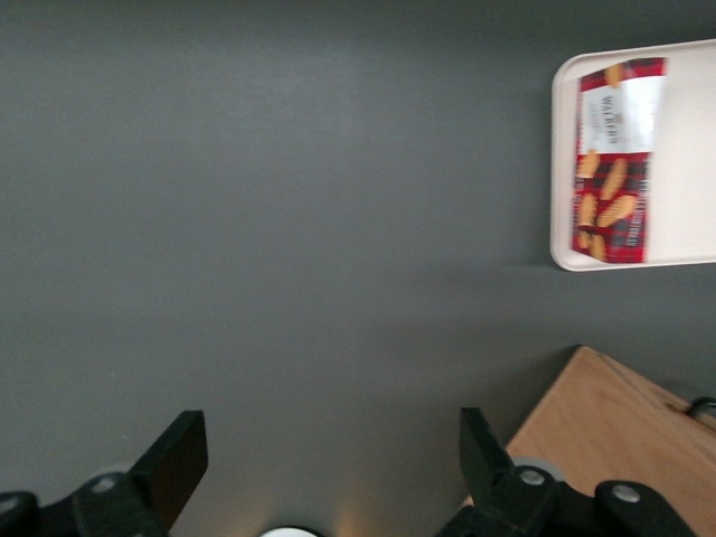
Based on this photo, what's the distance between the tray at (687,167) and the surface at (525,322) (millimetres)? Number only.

276

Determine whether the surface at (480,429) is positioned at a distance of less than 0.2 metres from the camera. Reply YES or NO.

YES

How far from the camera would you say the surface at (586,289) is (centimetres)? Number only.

59

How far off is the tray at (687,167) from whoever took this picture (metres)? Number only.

0.54

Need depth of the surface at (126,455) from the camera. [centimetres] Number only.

72

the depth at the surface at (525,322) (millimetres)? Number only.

605

